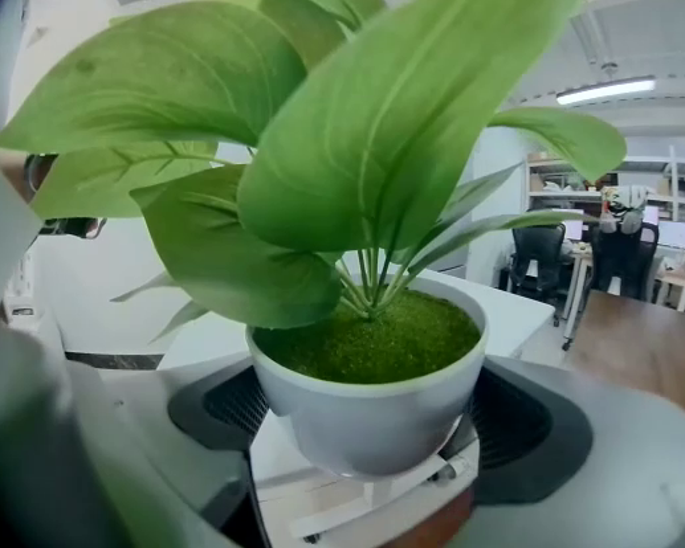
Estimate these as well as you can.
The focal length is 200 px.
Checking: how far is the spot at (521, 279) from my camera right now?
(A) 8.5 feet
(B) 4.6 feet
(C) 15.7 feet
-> B
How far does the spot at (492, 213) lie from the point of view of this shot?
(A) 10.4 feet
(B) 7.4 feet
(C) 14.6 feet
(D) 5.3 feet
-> D
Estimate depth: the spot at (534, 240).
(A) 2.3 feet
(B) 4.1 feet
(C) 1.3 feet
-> B
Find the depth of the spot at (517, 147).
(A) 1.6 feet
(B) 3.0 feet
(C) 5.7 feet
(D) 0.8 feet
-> C
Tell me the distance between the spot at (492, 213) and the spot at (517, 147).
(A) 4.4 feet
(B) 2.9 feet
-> A
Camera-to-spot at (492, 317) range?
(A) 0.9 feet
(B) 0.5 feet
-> A
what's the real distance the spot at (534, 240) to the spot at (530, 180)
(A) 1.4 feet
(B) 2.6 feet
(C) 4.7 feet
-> C
